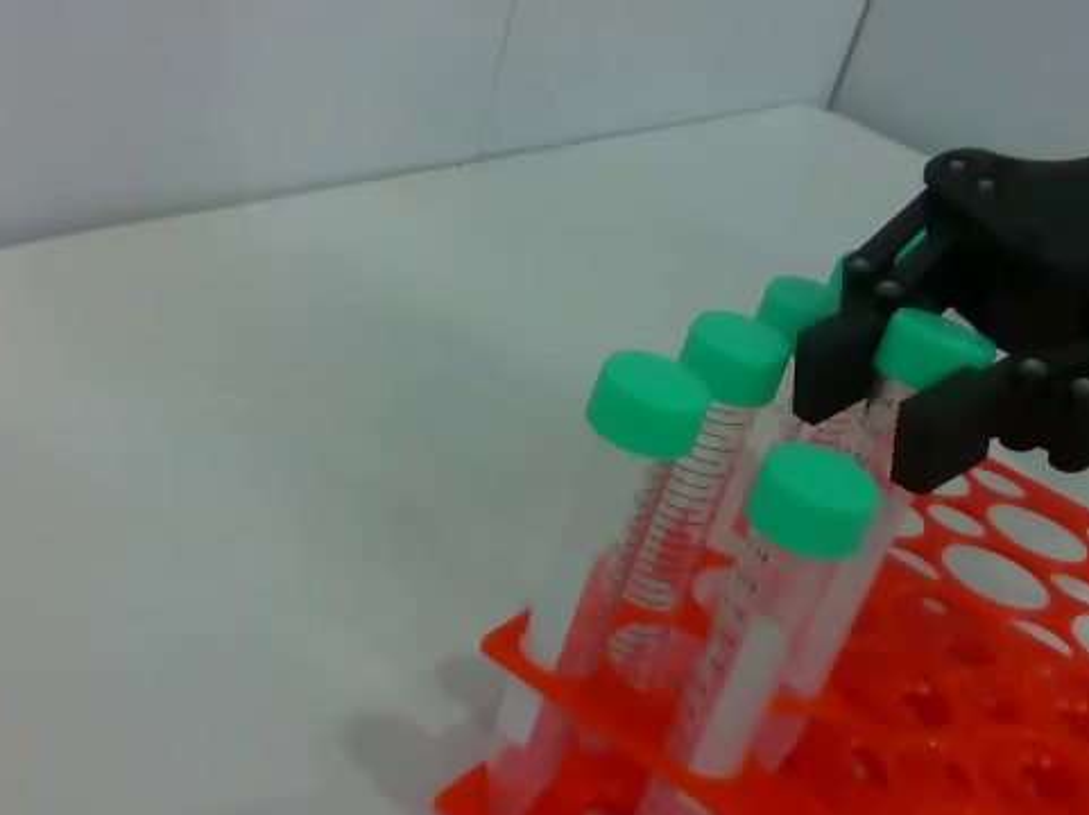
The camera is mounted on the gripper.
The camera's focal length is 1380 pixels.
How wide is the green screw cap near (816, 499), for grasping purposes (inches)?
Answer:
0.8
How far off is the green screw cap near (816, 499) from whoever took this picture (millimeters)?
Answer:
233
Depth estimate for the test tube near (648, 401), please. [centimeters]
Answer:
24.7
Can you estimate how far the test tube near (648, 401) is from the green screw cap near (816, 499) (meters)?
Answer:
0.035
